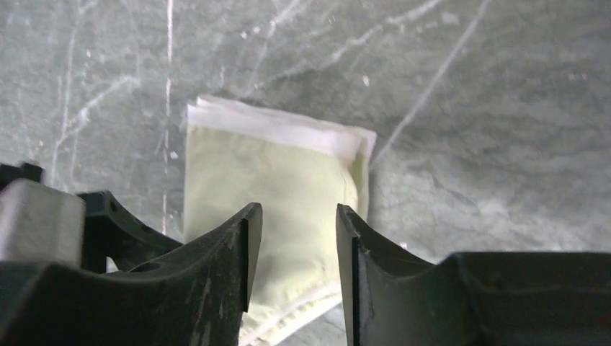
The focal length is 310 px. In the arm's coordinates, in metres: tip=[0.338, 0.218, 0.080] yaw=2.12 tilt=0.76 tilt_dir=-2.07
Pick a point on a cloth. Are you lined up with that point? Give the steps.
Cloth: at (279, 158)
Where the gripper would land if lowered straight down: (344, 180)
Gap right in the image: about -0.052 m
Gap up in the image: about 0.009 m
Image right, in the arm's axes = (cos(yaw), sin(yaw)) = (cos(2.12), sin(2.12)) = (-0.522, 0.853)
Image up, in the arm's axes = (-sin(yaw), cos(yaw)) = (-0.853, -0.522)
Move = gap right * image right + gap up * image up = -0.052 * (-0.522, 0.853) + 0.009 * (-0.853, -0.522) = (0.019, -0.049) m
New position = tip + move = (0.338, 0.218) + (0.019, -0.049) = (0.357, 0.169) m
Length of the move = sqrt(0.019^2 + (-0.049)^2) = 0.053 m
Lined up (within 0.02 m)? 0.053 >= 0.02, so no
